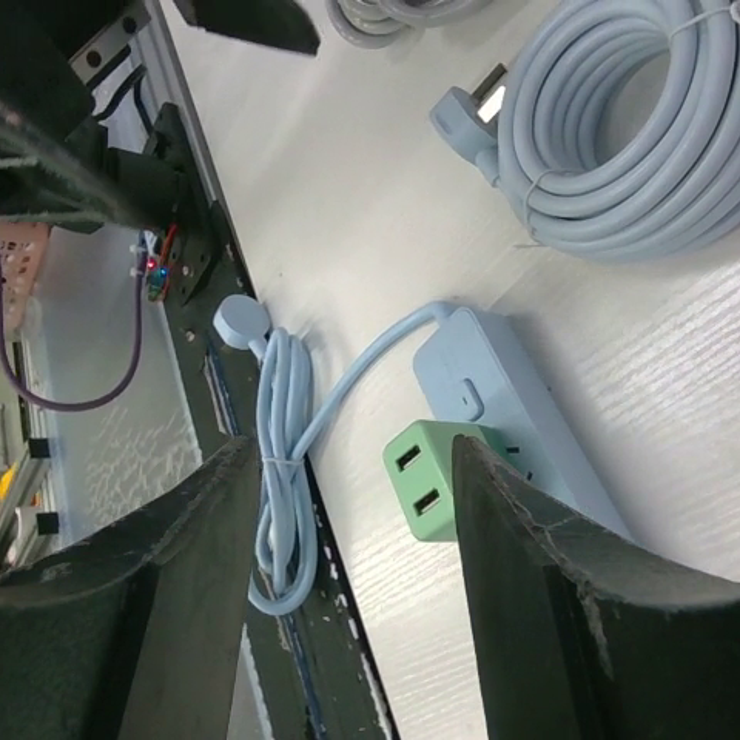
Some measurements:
Seen from the camera, would moving leftward make the gripper's sideways miss of the pale blue power strip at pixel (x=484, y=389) worse?

Yes

From the camera's view, which side of the gripper, right or left, is the same side the pale blue power strip is on?

Right

